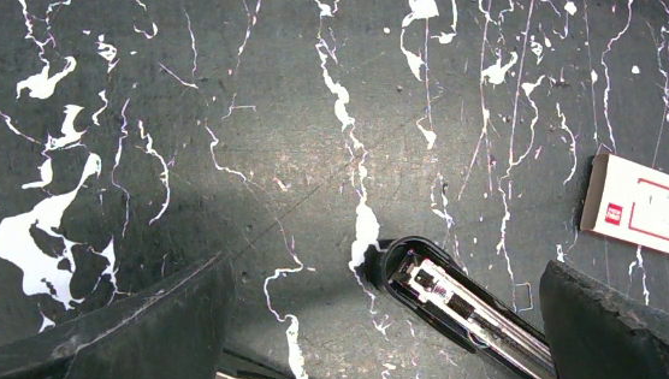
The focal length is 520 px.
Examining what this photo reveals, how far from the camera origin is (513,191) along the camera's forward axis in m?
0.242

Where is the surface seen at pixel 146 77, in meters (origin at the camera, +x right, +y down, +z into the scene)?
(-0.073, -0.044, 0.214)

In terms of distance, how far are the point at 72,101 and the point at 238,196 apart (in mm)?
71

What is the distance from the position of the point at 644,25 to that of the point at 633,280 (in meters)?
0.135

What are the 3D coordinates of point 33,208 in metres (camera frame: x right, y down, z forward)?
(-0.111, 0.007, 0.205)

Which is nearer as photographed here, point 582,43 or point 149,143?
point 149,143

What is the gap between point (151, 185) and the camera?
0.213m

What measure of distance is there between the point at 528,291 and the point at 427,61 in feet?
0.392

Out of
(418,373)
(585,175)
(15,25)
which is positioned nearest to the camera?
(15,25)

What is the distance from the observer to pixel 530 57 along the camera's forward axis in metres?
0.247

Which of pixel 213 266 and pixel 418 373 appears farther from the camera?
pixel 418 373

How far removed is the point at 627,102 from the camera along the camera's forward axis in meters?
0.257

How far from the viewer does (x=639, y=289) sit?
254mm

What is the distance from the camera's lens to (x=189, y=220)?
21.5 cm

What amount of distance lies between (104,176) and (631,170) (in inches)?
9.32

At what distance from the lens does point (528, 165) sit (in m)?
0.245

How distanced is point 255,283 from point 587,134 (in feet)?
0.580

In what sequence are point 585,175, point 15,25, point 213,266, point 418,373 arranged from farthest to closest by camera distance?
point 585,175
point 418,373
point 15,25
point 213,266

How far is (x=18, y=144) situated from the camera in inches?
8.07

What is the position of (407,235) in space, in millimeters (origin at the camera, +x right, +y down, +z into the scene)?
(33, 21, 232)

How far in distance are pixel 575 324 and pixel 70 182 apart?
0.604ft

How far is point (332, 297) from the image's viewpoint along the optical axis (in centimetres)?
22.4

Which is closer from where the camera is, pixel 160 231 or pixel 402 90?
pixel 160 231
